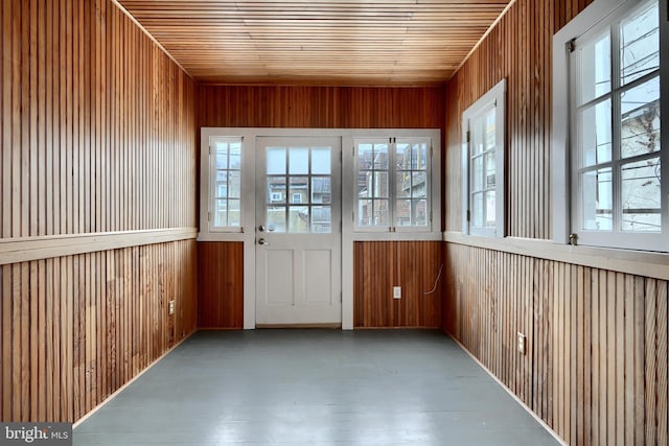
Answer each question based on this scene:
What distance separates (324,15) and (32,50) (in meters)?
1.76

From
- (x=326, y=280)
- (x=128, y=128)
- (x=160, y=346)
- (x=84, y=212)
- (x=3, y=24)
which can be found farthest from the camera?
(x=326, y=280)

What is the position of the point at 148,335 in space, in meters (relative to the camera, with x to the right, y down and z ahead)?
(-1.42, 0.86, 3.37)

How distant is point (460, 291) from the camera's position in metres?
4.00

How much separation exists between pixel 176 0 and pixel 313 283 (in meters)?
2.84

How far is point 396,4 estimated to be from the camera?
289cm

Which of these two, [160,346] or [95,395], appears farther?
[160,346]

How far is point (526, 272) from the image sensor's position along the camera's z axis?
265 centimetres

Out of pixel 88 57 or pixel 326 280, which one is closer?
pixel 88 57

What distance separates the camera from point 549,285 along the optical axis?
2.38 meters

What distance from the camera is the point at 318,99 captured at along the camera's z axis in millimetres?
4574

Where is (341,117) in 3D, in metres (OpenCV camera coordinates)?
(0.07, -1.10, 4.58)

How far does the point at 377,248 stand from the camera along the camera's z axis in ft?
15.1

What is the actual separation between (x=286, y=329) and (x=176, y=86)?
2586 mm

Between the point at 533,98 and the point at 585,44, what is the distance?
505 millimetres

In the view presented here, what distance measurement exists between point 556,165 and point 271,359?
2.50 metres

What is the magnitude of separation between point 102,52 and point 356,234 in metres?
2.77

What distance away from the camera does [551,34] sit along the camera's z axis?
93.4 inches

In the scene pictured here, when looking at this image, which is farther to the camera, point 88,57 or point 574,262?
point 88,57

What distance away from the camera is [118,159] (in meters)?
2.89

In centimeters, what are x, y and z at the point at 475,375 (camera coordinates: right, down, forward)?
(101, 110, 318)

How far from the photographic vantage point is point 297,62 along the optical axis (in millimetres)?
3916

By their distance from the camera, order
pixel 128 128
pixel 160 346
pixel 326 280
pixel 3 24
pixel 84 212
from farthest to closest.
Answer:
pixel 326 280
pixel 160 346
pixel 128 128
pixel 84 212
pixel 3 24
